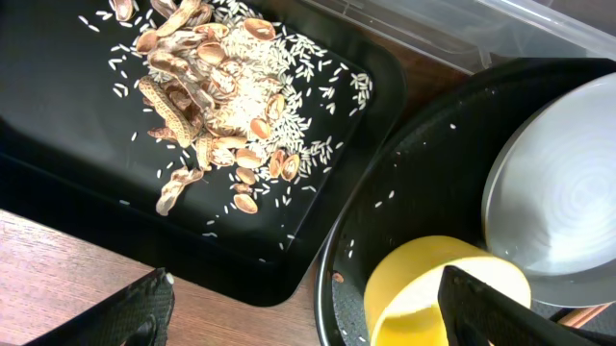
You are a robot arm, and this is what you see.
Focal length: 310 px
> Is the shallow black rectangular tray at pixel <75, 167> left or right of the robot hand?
Left
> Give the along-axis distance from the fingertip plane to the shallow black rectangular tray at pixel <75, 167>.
12.8 cm
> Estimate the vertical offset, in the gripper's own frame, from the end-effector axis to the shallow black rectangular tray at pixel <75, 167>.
Down 2.0 cm
